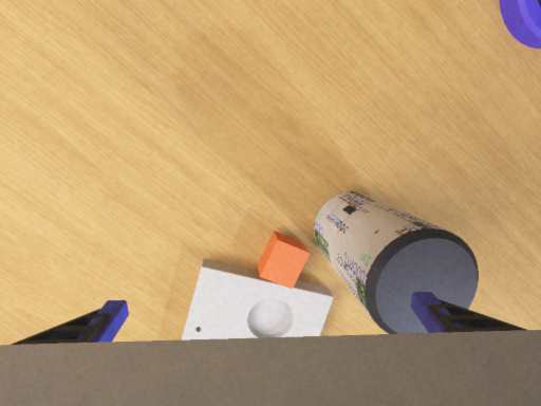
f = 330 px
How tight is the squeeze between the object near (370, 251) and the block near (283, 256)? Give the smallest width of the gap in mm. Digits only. 10
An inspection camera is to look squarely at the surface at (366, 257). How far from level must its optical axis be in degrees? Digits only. 0
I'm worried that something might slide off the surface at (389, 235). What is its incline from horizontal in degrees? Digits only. 90
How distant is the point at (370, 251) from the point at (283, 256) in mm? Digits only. 97
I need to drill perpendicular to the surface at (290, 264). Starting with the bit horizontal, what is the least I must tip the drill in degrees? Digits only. 90
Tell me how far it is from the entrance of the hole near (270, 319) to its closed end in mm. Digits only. 8
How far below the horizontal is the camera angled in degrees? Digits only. 76
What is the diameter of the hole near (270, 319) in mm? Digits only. 41
